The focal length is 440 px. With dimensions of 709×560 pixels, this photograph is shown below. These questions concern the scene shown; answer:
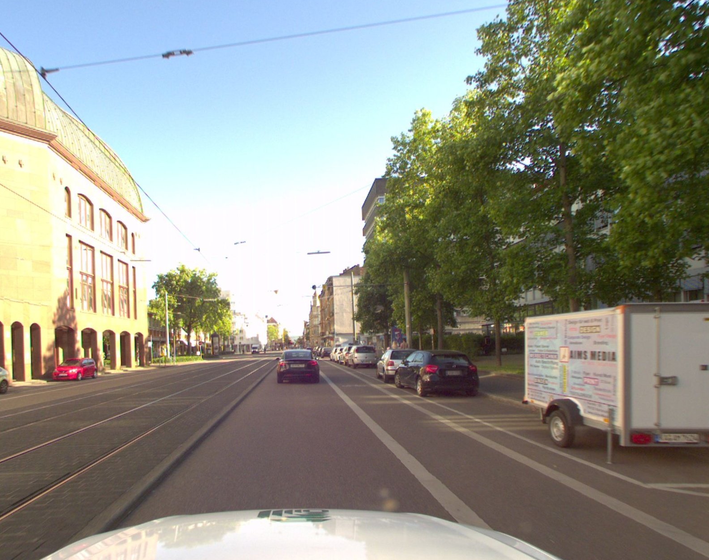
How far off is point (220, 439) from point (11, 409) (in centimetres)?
977

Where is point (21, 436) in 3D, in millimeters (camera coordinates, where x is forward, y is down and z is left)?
(6953, 2828, 6184)

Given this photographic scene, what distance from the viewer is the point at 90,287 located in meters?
33.0

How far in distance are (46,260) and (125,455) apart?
89.6 feet

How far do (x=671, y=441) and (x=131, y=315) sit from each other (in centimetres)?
4380

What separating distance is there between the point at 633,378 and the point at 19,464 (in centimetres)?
831

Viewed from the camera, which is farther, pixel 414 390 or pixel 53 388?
pixel 53 388

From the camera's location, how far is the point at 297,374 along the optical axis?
1739 centimetres

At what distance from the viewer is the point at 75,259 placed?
30.7 m

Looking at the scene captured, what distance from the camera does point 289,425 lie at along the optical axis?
836 centimetres

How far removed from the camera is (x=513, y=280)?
53.3 feet

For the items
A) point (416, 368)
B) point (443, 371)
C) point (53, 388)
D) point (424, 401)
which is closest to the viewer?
point (424, 401)

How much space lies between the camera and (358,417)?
9489 mm

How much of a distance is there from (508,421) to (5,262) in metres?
29.7

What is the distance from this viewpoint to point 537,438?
7541mm

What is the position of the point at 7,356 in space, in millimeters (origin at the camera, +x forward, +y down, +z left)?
(21642, 4100, 19625)

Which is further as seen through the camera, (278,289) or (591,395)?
(278,289)

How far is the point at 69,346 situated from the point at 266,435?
95.9 feet

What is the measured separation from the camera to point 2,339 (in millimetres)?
21553

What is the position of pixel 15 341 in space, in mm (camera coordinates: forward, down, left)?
(23139, 3483, 20293)

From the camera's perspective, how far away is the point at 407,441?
7.21 meters

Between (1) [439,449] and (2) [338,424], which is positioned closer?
(1) [439,449]

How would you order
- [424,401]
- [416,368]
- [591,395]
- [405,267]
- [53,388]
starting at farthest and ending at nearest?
[405,267]
[53,388]
[416,368]
[424,401]
[591,395]
